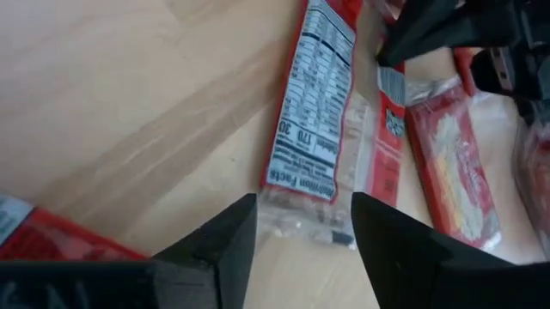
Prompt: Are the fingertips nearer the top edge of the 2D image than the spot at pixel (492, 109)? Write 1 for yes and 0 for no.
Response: 0.

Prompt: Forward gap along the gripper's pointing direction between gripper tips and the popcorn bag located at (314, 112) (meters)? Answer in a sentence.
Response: The approach depth from the fingertips to the popcorn bag located at (314, 112) is about 0.051 m.

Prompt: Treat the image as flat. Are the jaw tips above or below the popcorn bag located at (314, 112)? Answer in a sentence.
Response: In the image, the jaw tips are below the popcorn bag located at (314, 112).

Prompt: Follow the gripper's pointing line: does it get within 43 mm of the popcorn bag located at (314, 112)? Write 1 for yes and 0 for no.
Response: 1

